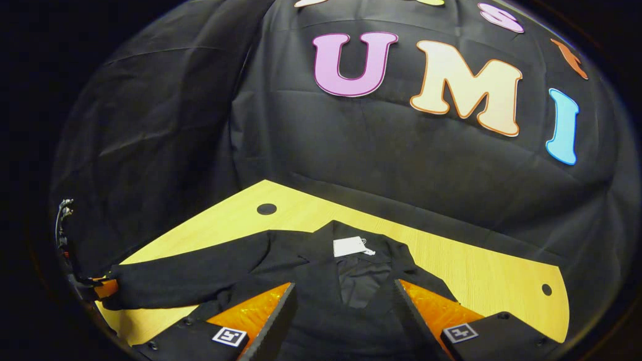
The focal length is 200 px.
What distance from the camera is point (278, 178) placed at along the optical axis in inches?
35.26

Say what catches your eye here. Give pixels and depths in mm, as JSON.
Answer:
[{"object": "garment", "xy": [334, 319], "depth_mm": 216}, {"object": "yellow tabletop", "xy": [482, 270], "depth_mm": 309}]

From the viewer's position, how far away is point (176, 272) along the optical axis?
26.7cm

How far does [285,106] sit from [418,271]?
76.0 cm

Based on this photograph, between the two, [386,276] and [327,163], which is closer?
[386,276]

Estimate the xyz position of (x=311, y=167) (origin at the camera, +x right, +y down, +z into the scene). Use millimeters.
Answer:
(-38, -59, 794)

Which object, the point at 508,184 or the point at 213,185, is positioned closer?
the point at 508,184

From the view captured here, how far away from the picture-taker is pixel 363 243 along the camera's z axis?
38.9cm

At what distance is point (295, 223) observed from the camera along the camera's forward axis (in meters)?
0.454

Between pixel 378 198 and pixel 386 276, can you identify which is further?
pixel 378 198

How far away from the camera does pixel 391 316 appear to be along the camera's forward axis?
217mm

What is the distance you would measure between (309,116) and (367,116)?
0.708ft

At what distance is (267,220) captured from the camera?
0.459 m

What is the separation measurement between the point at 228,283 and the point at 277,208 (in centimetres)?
26.5

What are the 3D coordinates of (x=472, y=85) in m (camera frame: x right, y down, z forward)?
(0.423, -0.353, 0.422)

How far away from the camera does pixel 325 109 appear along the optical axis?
27.02 inches

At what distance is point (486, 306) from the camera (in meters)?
0.212

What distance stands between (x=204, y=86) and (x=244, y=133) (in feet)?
1.089
